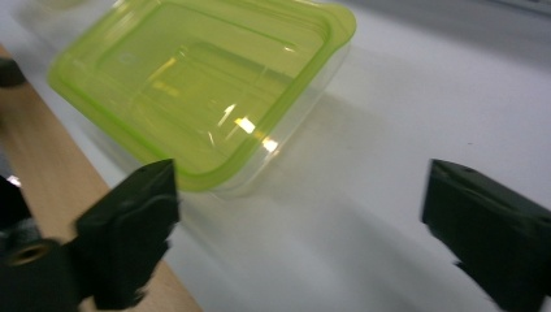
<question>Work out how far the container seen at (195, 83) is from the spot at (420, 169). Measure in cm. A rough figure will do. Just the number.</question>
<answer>15</answer>
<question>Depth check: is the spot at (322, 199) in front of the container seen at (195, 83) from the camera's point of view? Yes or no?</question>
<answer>Yes</answer>
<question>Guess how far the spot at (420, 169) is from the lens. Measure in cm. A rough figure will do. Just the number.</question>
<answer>14</answer>
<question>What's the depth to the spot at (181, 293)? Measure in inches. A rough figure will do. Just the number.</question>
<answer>6</answer>
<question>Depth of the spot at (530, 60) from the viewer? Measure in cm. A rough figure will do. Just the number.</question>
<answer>16</answer>
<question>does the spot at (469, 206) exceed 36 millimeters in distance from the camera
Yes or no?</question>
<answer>Yes</answer>
